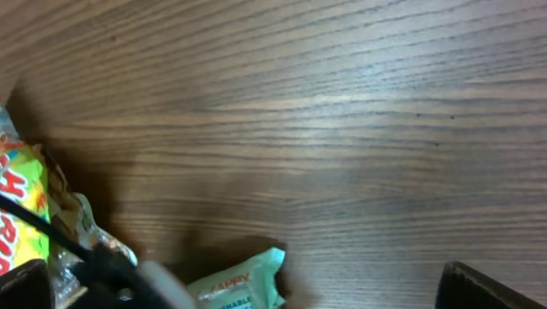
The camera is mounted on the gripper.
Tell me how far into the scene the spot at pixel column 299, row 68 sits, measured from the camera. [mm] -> 286 millimeters
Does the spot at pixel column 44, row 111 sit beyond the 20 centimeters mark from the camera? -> Yep
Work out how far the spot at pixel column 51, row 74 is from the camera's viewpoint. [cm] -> 34.8 centimeters
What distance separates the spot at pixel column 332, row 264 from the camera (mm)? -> 297 millimeters
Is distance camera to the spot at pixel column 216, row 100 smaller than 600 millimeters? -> Yep
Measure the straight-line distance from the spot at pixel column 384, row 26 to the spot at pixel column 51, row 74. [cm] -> 29.0 centimeters
